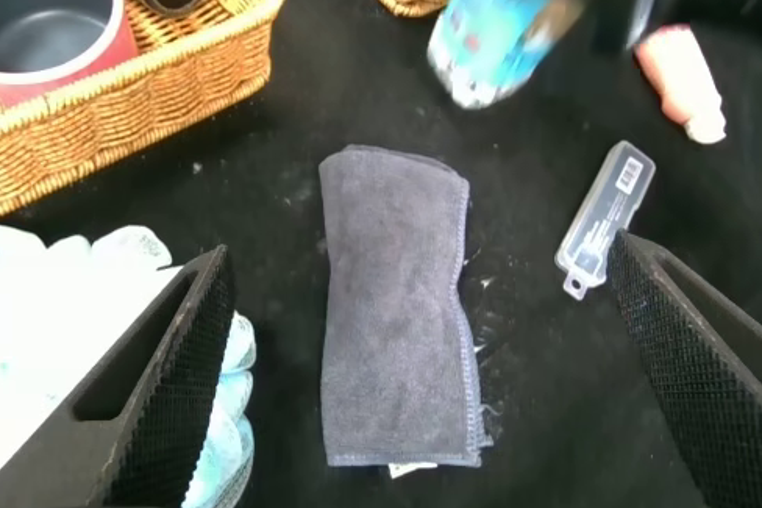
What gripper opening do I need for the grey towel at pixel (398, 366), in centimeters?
7.6 centimeters.
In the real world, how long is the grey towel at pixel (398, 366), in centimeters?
17.1 centimeters.
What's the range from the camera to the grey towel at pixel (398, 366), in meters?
0.272 meters.
